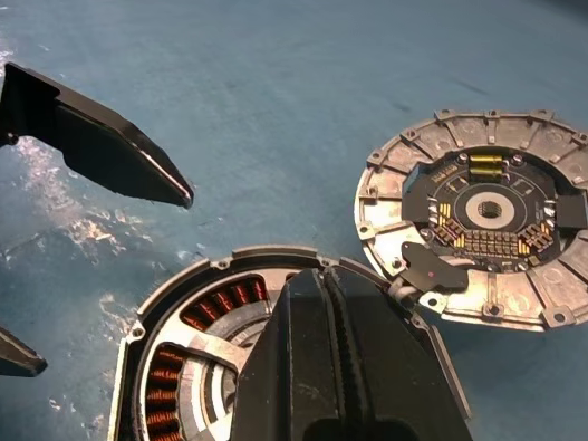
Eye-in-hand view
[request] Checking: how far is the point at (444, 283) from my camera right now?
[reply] 14.1 cm.
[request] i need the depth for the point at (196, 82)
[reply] 27.2 cm.
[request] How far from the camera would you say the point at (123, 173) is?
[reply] 14.9 cm.
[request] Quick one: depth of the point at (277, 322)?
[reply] 7.9 cm.
